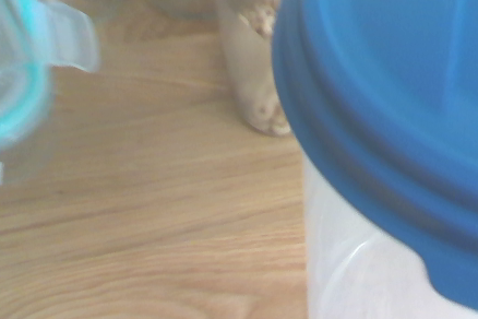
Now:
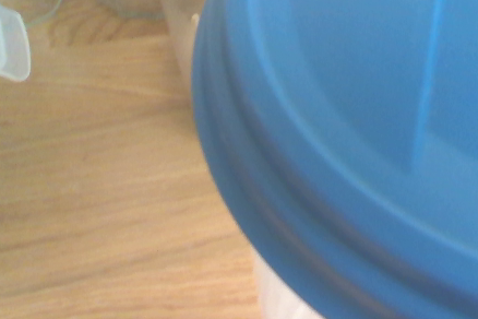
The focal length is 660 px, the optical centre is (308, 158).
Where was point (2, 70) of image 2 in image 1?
[72, 62]
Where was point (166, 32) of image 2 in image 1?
[214, 30]
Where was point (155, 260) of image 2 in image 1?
[203, 231]
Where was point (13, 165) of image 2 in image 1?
[77, 147]
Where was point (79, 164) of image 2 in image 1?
[134, 146]
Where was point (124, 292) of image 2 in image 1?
[177, 257]
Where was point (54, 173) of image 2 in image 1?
[112, 154]
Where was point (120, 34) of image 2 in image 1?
[170, 33]
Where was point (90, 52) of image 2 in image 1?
[143, 49]
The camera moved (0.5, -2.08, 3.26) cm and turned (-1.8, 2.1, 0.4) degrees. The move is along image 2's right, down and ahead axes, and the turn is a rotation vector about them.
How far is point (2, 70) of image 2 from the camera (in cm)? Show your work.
Same point in image 1: (72, 62)
Lens distortion: small
Without the rotation = (72, 62) rotated by (1.8, -2.1, -0.4) degrees = (42, 41)
Shift in x = 42 - 2 = 40 px
Pixels from centre = 42 - 308 = -266 px
Depth = (focal length × move right - pixels from centre × move ahead) / shift = (660 × 0.5 - (-266) × 3.26) / 40 = (330 - (-867.16)) / 40 = 1197.16 / 40 = 29.9 cm
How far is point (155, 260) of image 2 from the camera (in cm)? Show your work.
Same point in image 1: (203, 231)
Lens distortion: small
Without the rotation = (203, 231) rotated by (1.8, -2.1, -0.4) degrees = (179, 211)
Shift in y = 211 - 260 = -49 px
Pixels from centre = 211 - 158 = 53 px
Depth = (focal length × move down - pixels from centre × move ahead) / shift = (660 × (-2.08) - 53 × 3.26) / (-49) = (-1372.8 - 172.78) / (-49) = -1545.58 / (-49) = 31.5 cm
